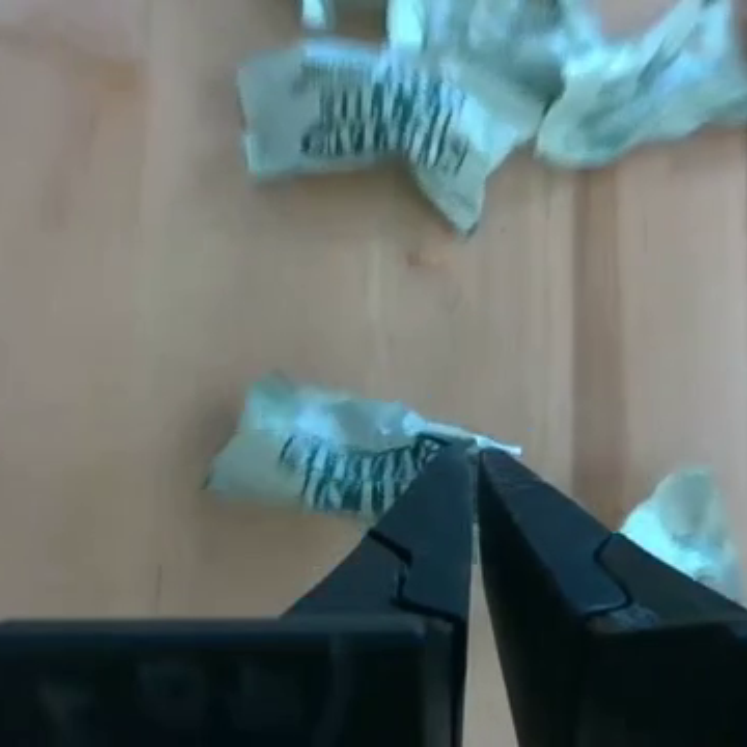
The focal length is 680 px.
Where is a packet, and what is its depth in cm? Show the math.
Pixel: (355, 104)
Edge pixels: (239, 87), (504, 157)
Apparent size = √((504 − 239)² + (157 − 87)²) = 274 px
Actual size ≈ 5.2 cm
Depth = focal length × actual size / apparent size = 680 × 5.2 / 274 = 12.9 cm
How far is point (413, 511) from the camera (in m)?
0.081
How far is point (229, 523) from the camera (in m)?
0.124
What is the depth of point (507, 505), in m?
0.085
